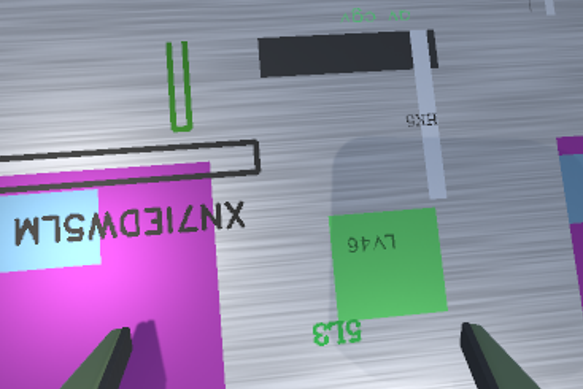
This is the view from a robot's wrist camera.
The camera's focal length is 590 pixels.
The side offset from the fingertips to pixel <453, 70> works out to 1.6 in right.
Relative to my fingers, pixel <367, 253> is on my right.
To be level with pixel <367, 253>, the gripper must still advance 0.9 in.
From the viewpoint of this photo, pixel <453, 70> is 5.9 in away.
